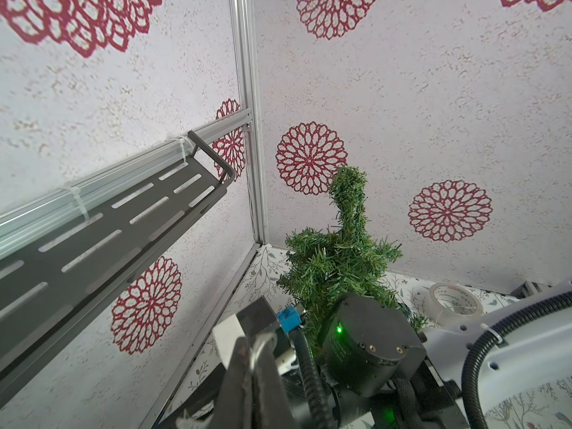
quick check: the spot at (76, 151) or the spot at (225, 153) closer to cam? Reply in plain English. The spot at (76, 151) is closer to the camera.
So how far away from us is the spot at (62, 274) in this picture? Reply in plain English. Around 8.2 in.
Find the depth of the spot at (516, 117). Reply in plain English. 21.4 in, roughly.
Along the viewing direction, how far away is the spot at (539, 216)? Reply in plain English. About 24.7 in.
Between the spot at (504, 144) and the spot at (539, 216), what's the distance? Reply in plain English. They're about 7.5 in apart.
From the camera, how far is the spot at (208, 319)? Reply in plain English. Maybe 22.6 in.
What's the spatial distance between the spot at (225, 153) and the spot at (62, 274)? Reply in plain English. Around 16.7 in, point to point.
